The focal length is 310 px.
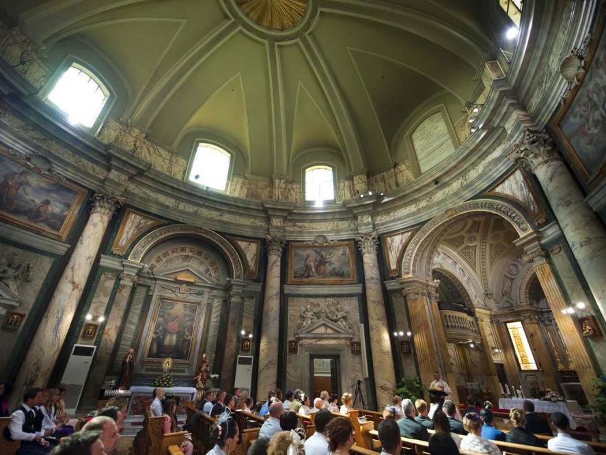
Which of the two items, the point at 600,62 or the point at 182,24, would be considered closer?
the point at 600,62

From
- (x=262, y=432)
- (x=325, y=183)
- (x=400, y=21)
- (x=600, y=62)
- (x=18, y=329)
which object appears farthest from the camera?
(x=325, y=183)

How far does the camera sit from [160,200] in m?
13.0

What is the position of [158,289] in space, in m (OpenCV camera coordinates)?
(-5.77, 2.48, 12.17)

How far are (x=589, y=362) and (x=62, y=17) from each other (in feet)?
60.8

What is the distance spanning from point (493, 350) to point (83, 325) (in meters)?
18.7

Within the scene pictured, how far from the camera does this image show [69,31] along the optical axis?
36.3ft

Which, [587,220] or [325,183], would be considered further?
[325,183]

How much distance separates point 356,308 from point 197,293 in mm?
6686

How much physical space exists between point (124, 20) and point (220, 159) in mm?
6791

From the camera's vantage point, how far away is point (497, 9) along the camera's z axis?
10.8 meters

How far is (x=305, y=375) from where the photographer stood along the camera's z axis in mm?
12032

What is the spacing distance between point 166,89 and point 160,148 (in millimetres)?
2667

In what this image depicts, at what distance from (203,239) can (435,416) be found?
1151 centimetres

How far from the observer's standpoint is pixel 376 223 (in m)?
14.4

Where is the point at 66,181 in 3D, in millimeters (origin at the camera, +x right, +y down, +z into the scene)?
(-8224, -1589, 10440)

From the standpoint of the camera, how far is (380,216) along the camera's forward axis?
573 inches

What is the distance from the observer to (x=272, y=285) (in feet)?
43.1

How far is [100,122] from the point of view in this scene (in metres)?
12.4

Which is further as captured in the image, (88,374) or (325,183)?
(325,183)

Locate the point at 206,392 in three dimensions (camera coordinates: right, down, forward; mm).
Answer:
(-2261, 3849, 7179)

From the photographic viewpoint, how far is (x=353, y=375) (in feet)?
38.9

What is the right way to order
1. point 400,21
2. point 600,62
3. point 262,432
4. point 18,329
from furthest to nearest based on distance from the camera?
point 400,21, point 18,329, point 600,62, point 262,432
